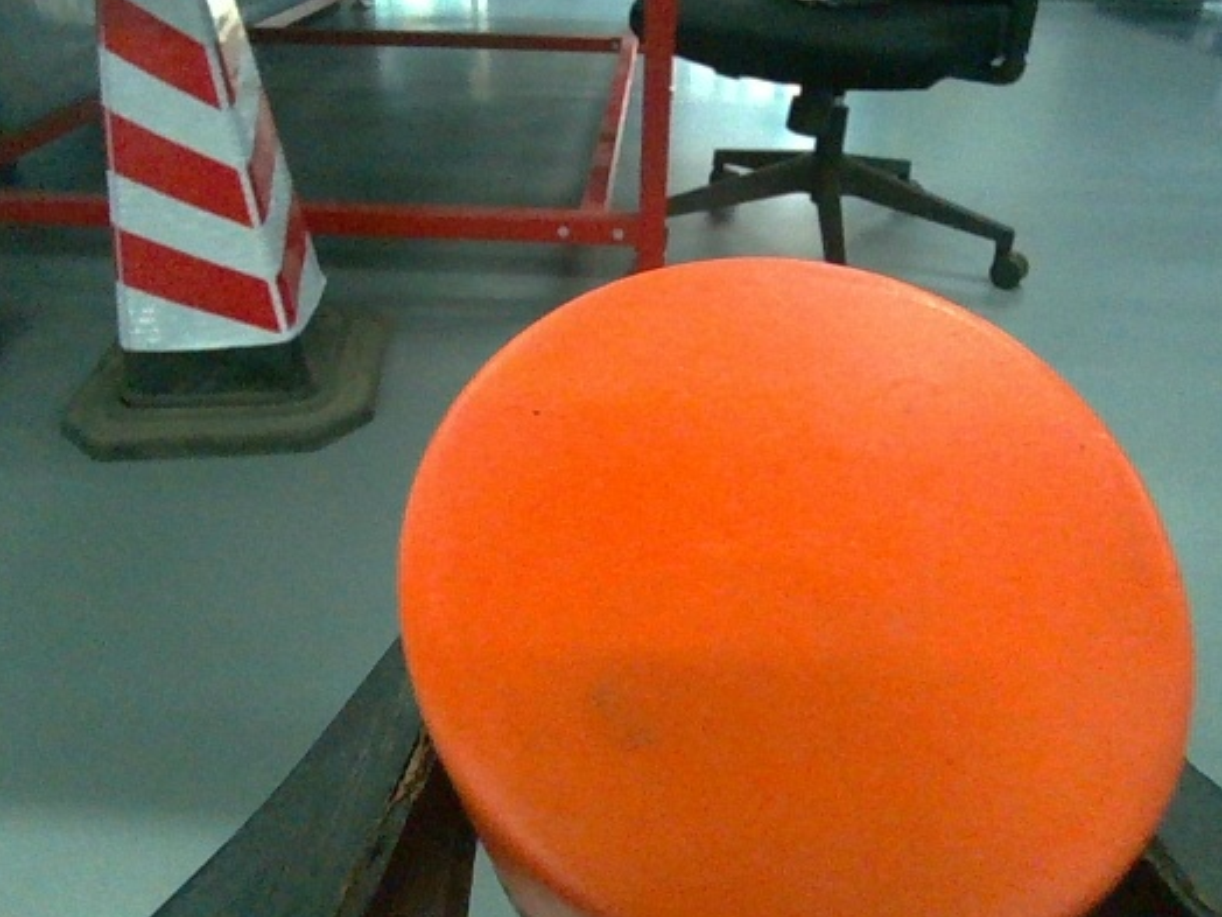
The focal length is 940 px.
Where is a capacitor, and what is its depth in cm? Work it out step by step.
Position in the image: (796, 582)
Opposite edges: (399, 593), (1185, 593)
Size in the image = 1185 − 399 = 786 px
Physical size ≈ 5.3 cm
Distance = focal length × physical size / size in the image = 940 × 5.3 / 786 = 6.3 cm
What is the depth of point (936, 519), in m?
0.061
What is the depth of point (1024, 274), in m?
1.577
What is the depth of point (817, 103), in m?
1.491
